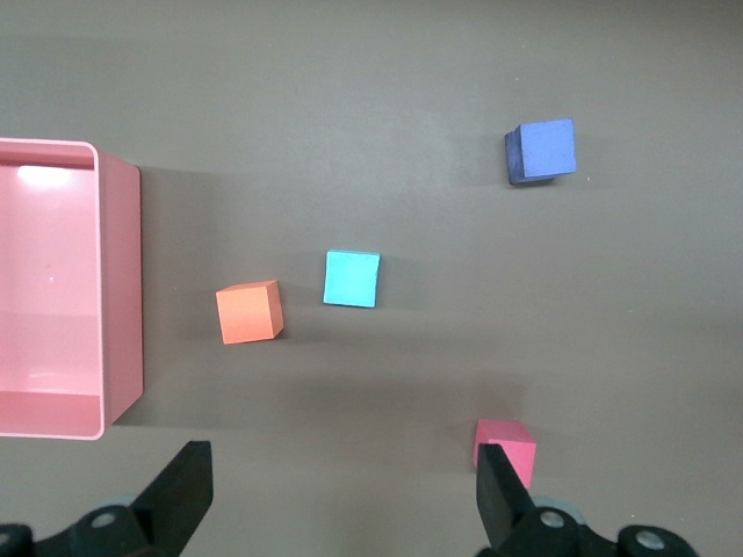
Would you say the block near x=251, y=316 is narrower than 10 cm? Reply YES or NO.
YES.
If the robot picked up the pink bin near x=71, y=217, which horizontal direction would it need to carry it to reach the block near x=251, y=316?
Right.
On screen, must the pink bin near x=71, y=217 move down or up to reach the block near x=251, y=316?
Down.
